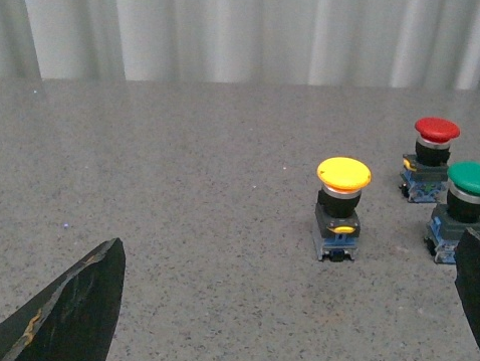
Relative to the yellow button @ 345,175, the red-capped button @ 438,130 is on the right in the image.
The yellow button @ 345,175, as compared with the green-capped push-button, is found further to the left in the image.
